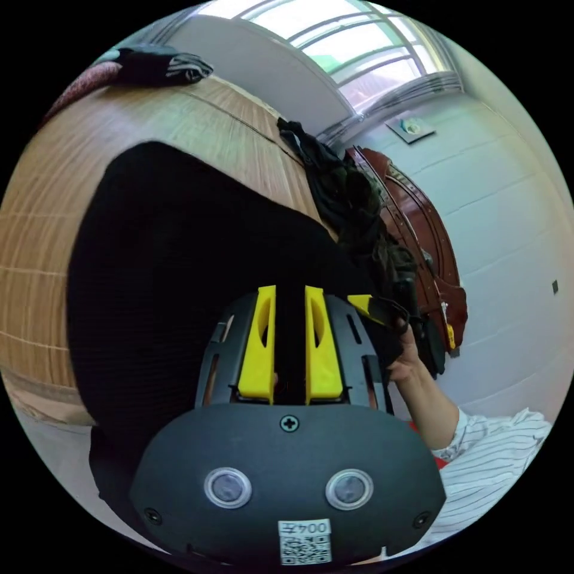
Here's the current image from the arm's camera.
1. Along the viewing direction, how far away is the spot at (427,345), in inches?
approximately 39.4 in
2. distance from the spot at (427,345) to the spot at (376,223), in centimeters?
approximately 101.6 cm
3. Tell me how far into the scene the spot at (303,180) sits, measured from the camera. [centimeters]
approximately 67.5 cm
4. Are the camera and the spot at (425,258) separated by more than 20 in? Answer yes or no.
yes
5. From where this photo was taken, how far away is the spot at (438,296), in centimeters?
approximately 123.9 cm
